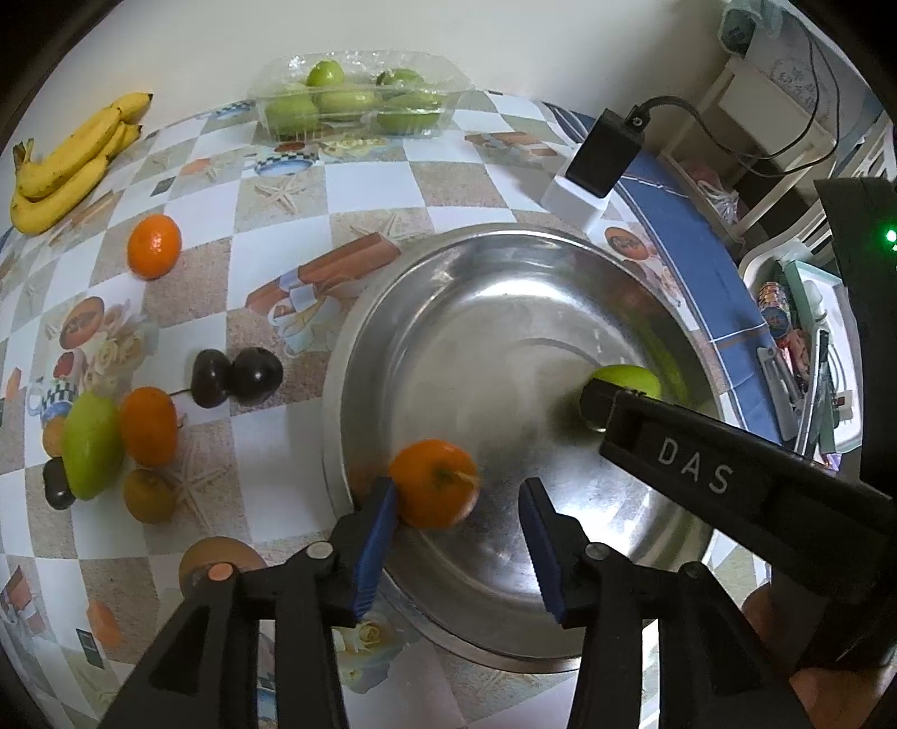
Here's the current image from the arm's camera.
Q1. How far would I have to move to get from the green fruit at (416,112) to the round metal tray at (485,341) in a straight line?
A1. 21.3 centimetres

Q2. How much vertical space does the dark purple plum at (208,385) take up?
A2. 2.3 centimetres

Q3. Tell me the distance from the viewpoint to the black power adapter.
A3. 17.8 centimetres

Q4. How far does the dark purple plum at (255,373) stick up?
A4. 2.4 centimetres

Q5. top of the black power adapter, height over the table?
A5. 9.8 centimetres

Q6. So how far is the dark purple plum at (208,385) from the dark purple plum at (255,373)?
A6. 2.6 centimetres

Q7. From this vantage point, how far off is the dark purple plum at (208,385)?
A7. 12.6 centimetres

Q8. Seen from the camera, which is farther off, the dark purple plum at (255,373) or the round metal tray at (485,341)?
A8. the round metal tray

